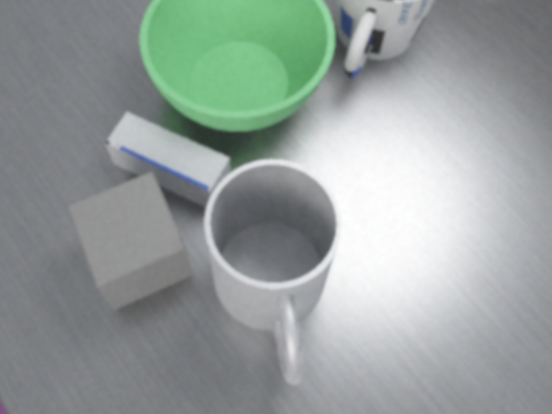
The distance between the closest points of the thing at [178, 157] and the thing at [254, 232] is 23 mm.
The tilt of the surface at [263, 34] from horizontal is 55 deg.
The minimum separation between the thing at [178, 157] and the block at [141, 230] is 12 mm.
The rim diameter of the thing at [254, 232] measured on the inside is 67 mm.
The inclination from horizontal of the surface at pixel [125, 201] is 0 deg.
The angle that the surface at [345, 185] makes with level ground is 0 deg.
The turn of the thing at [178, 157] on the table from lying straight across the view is 26 deg.
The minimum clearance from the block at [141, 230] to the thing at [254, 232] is 13 mm.
